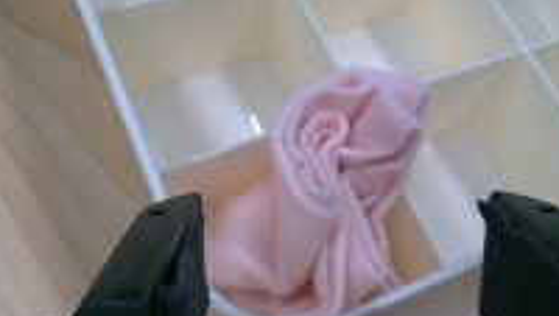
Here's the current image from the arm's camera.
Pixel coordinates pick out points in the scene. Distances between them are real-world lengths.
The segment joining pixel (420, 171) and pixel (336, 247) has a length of 8.8 cm.
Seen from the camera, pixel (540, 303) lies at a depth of 8.1 cm.
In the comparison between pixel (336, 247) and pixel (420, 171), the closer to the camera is pixel (336, 247).
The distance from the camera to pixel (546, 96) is 19.6 cm.
